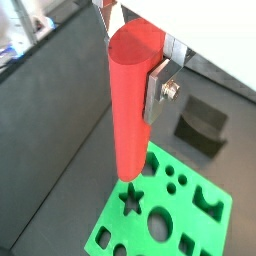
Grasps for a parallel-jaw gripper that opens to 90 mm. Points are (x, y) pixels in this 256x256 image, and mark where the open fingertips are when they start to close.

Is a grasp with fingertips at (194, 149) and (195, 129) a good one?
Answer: Yes

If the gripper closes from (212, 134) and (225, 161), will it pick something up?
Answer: Yes

